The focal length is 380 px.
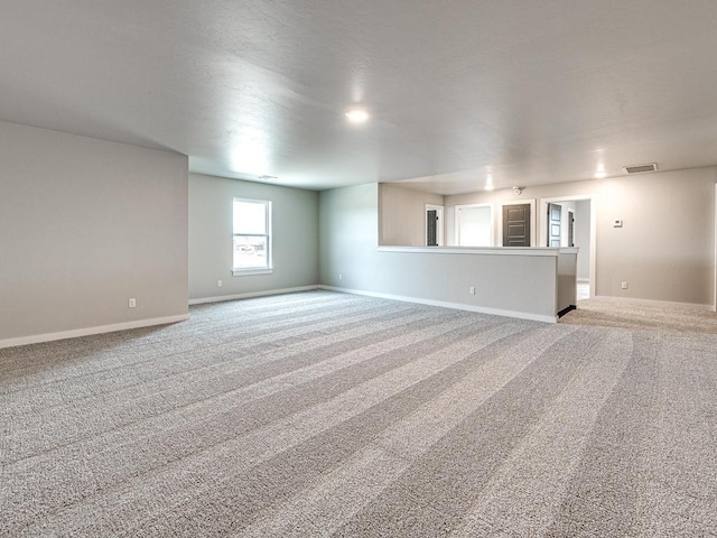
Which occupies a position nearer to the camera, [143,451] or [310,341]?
[143,451]

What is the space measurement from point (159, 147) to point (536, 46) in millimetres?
4602

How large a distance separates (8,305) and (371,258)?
5.67 m

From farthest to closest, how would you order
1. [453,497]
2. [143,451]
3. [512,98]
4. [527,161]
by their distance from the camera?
[527,161]
[512,98]
[143,451]
[453,497]

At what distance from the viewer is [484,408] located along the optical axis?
2.58m

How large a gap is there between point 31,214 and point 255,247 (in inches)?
162

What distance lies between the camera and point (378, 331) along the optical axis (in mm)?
4852

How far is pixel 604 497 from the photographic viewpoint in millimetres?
1686

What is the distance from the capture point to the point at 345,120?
3984 millimetres

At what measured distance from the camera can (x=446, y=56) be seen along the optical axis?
2635 mm

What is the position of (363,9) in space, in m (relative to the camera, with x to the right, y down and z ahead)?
(0.03, -1.45, 2.11)

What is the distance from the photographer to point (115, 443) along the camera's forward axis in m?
2.18

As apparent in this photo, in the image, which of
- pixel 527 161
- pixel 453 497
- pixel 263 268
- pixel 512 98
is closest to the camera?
pixel 453 497

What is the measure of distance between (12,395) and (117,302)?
2.20m

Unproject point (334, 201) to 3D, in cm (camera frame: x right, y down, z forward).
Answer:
(-56, -156, 872)

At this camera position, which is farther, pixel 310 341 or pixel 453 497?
pixel 310 341

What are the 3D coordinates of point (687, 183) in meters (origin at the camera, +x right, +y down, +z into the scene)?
(5.64, -1.47, 6.48)

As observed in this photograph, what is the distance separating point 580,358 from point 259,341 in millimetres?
3396

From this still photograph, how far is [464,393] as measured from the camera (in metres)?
2.83

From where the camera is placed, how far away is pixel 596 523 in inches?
59.9

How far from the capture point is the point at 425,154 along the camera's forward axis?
18.1 feet

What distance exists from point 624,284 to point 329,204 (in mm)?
6231

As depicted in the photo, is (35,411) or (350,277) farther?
(350,277)
